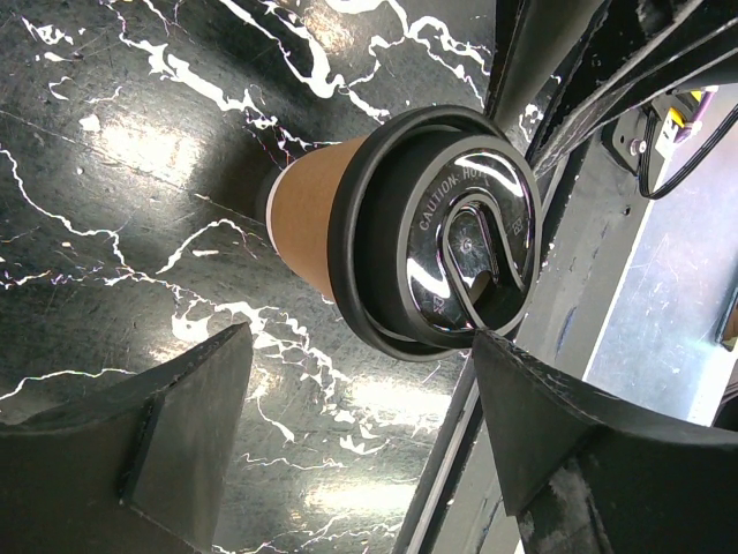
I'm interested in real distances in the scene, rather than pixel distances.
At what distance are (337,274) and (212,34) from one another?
123 millimetres

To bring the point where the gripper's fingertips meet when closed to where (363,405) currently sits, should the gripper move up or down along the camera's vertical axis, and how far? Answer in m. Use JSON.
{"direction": "down", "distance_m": 0.057}

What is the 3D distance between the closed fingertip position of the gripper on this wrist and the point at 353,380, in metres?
0.124

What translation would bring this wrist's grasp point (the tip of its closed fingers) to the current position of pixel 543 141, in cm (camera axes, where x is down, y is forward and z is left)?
(-6.7, 0.2, -6.1)

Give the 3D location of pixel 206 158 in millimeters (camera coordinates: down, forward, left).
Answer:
(-53, 193, 71)

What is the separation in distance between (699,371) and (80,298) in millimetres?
720

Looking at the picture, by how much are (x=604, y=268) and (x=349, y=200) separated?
1.126ft

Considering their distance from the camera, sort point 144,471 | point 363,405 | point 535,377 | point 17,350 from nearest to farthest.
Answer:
point 144,471, point 535,377, point 17,350, point 363,405

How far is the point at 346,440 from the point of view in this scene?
0.898 feet

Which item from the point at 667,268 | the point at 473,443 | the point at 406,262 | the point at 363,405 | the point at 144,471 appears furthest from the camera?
the point at 667,268

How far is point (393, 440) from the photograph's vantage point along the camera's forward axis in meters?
0.298

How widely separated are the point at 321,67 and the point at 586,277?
0.289 meters

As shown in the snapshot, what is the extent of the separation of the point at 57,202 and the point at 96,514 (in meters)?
0.142

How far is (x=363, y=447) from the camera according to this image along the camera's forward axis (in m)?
0.283

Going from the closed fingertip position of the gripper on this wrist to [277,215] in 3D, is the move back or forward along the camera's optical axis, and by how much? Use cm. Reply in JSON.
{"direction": "forward", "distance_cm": 4.8}

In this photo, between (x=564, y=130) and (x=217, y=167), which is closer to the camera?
(x=564, y=130)

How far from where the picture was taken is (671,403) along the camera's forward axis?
57.6 centimetres

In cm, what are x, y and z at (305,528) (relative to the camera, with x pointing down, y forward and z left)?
(14.9, 27.0, 4.0)

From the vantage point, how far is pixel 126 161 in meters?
0.176

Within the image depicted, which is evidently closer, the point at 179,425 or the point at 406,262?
the point at 179,425

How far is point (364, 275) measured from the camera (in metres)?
0.138

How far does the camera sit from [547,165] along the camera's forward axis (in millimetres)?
163

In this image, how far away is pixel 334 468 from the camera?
0.898 feet

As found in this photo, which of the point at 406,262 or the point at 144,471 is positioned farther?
the point at 406,262

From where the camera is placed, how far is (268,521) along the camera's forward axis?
0.253 metres

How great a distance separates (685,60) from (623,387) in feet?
1.385

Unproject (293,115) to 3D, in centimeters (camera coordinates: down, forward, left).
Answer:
(-7.8, 21.1, 3.6)
